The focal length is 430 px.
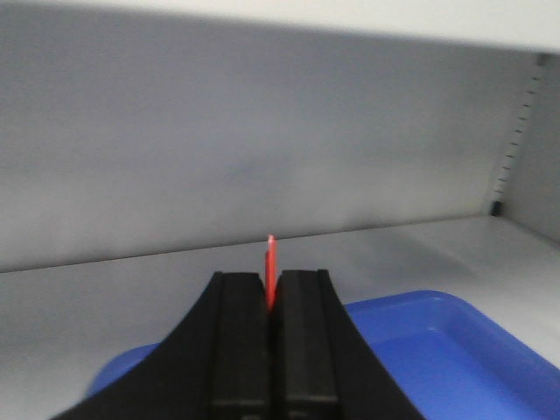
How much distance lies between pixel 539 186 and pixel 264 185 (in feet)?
1.36

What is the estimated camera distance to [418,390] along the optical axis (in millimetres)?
335

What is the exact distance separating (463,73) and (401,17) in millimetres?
466

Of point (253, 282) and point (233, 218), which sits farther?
point (233, 218)

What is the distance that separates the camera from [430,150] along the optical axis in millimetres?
607

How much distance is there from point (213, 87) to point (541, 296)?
429mm

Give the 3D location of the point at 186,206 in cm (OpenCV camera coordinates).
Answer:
(-9.5, 1.7, 49.3)

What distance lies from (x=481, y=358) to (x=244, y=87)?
1.126ft

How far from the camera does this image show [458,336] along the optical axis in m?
0.39

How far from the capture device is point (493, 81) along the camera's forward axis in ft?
1.99

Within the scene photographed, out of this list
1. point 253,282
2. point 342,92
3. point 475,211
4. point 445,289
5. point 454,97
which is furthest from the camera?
point 475,211

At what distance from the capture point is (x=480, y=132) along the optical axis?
0.63 meters

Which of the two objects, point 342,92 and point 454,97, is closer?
point 342,92

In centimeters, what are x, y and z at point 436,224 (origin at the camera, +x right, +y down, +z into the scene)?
(24.6, 4.9, 63.9)

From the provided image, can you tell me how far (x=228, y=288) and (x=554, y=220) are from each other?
0.66 metres

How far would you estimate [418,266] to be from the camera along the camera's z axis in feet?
1.71

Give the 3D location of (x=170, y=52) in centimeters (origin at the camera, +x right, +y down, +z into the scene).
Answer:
(-9.8, -13.7, 42.8)

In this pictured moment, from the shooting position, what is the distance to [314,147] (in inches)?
20.94

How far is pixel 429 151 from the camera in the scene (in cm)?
60.7

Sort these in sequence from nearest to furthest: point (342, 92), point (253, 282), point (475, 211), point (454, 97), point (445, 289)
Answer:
point (253, 282) < point (445, 289) < point (342, 92) < point (454, 97) < point (475, 211)

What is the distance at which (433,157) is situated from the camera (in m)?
0.61

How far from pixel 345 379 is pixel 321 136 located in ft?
1.54

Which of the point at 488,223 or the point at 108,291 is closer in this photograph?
the point at 108,291
